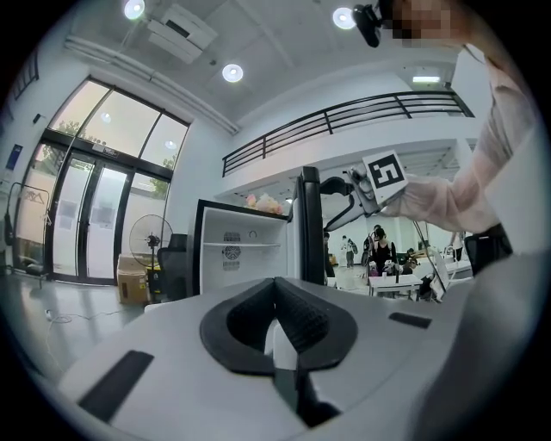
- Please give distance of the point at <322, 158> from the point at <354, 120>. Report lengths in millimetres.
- approximately 1095 millimetres
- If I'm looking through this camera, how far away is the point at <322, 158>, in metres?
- approximately 1.965 metres
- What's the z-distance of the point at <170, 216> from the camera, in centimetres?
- approximately 249.5 centimetres
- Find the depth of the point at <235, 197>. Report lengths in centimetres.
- approximately 404.7 centimetres
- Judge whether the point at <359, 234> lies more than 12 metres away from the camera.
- no
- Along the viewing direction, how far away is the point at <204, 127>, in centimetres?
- approximately 322.3 centimetres
